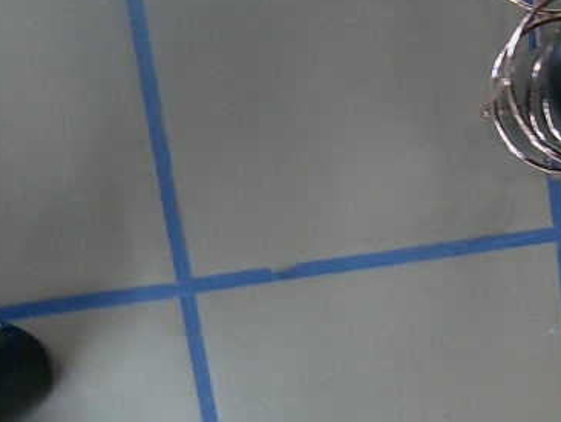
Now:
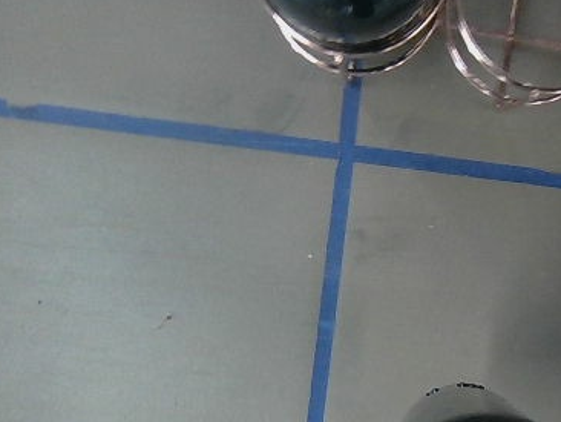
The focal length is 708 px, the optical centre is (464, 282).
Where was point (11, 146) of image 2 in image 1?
[285, 305]
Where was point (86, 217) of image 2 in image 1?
[359, 348]
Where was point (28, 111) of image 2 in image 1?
[292, 272]
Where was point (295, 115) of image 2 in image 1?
[512, 215]
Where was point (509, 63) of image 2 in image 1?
out of view
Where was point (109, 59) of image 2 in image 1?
[350, 210]
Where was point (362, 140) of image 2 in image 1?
out of view
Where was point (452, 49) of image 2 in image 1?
out of view
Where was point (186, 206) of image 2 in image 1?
[439, 316]
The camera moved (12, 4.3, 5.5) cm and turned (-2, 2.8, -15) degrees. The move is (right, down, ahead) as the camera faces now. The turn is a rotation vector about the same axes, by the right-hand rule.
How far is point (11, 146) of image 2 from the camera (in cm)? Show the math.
In image 1: (285, 305)
Lens distortion: small
With the camera's turn undone = (285, 305) rotated by (2, -2.8, 15) degrees = (251, 228)
Disparity in x = 251 - 11 = 240 px
Pixels from centre = 251 - 464 = -213 px
Depth = (focal length * move right - pixels from centre * move ahead) / disparity = (708 * 12 - (-213) * 5.5) / 240 = (8496 - (-1171.5)) / 240 = 9667.5 / 240 = 40.3 cm
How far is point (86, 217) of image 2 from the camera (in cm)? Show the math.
In image 1: (359, 348)
Lens distortion: small
With the camera's turn undone = (359, 348) rotated by (2, -2.8, 15) degrees = (314, 290)
Disparity in x = 314 - 86 = 228 px
Pixels from centre = 314 - 464 = -150 px
Depth = (focal length * move right - pixels from centre * move ahead) / disparity = (708 * 12 - (-150) * 5.5) / 228 = (8496 - (-825)) / 228 = 9321 / 228 = 40.9 cm
